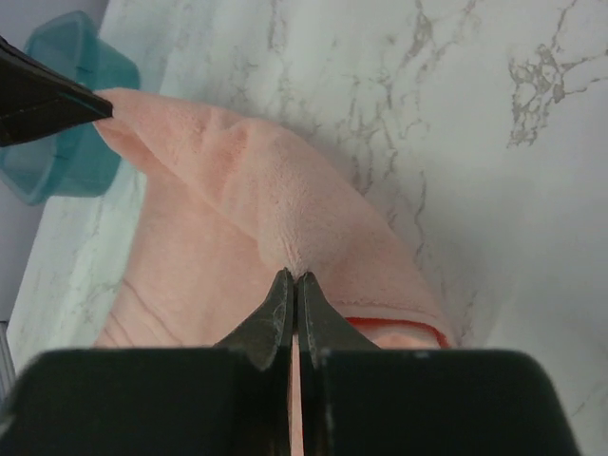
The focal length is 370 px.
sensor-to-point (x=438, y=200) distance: 8.1 inches
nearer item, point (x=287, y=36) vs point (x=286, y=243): point (x=286, y=243)
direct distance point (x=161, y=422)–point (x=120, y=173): 20.7 inches
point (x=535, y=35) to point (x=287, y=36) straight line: 7.6 inches
